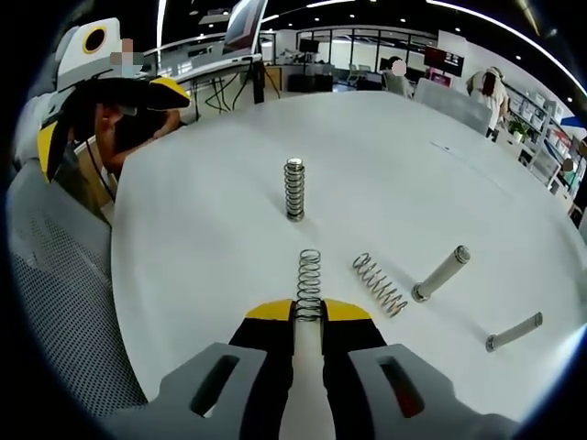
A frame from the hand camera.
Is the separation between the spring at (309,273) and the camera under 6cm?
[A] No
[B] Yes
[A]
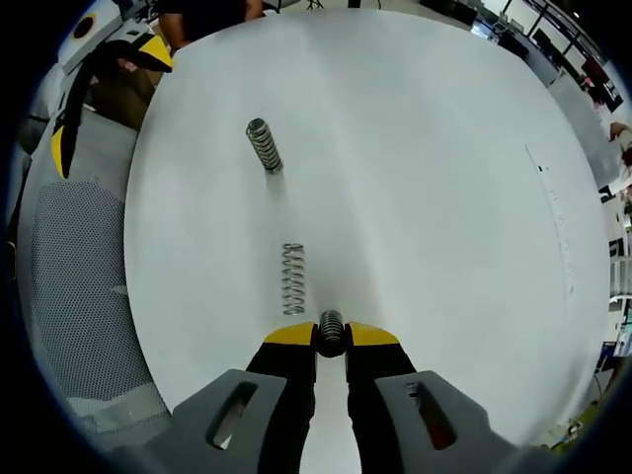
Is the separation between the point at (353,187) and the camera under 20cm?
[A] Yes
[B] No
[A]
